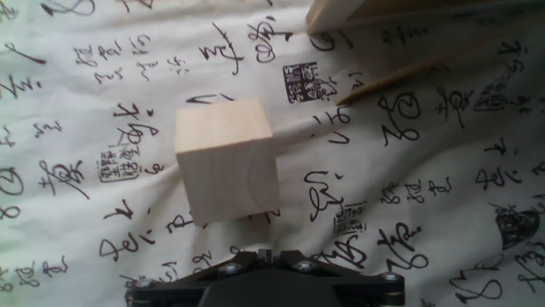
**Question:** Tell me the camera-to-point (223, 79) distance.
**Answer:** I'd say 0.313 m.

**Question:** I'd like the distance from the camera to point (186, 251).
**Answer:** That's 0.293 m.

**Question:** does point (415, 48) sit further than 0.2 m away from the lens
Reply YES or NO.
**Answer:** YES.

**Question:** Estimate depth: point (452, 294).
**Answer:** Close to 0.309 m.

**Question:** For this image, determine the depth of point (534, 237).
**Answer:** About 0.320 m.

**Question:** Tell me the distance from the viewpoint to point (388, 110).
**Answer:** That's 0.316 m.

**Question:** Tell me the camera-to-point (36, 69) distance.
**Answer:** It's roughly 0.300 m from the lens.

